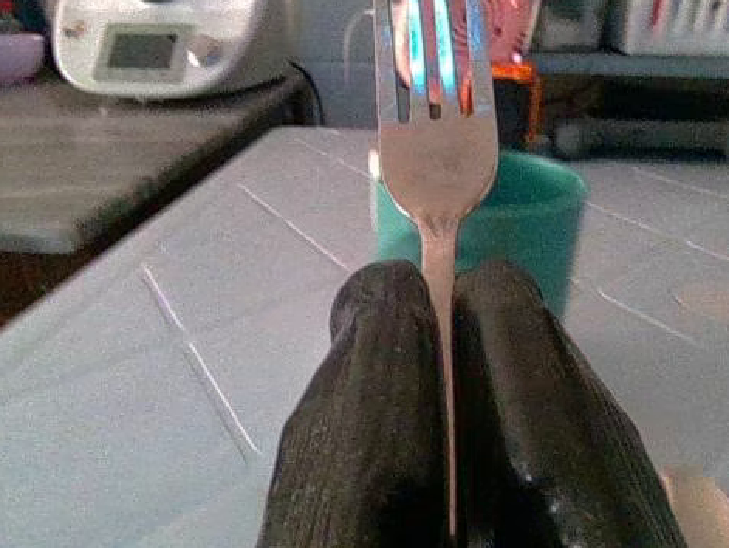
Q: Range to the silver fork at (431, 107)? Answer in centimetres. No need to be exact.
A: 12
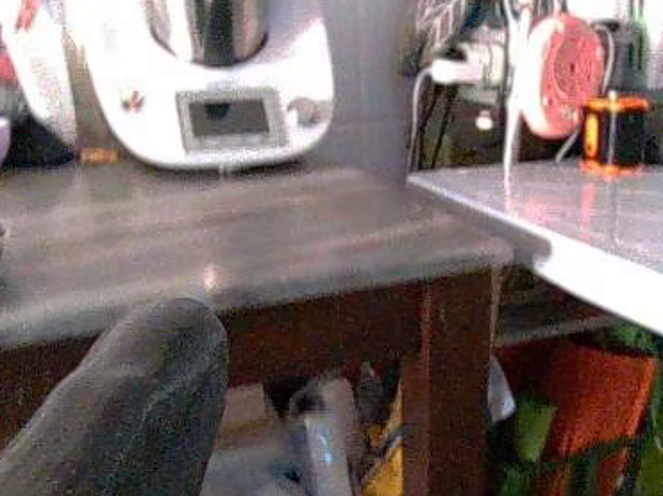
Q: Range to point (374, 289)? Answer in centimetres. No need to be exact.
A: 56
